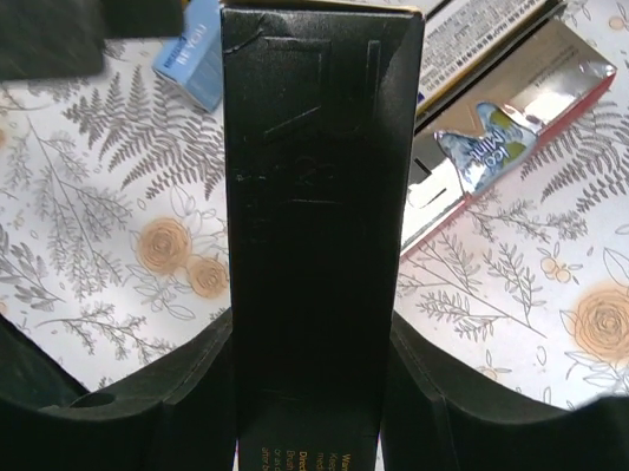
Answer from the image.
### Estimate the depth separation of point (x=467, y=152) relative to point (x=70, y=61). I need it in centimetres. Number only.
18.7

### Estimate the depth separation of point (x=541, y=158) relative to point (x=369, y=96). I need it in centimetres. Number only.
19.5

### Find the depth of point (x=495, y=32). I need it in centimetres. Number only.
26.7

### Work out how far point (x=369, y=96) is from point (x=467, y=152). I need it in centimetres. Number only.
18.1

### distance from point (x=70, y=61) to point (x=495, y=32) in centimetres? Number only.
25.7

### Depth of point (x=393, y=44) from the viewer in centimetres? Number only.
9.1

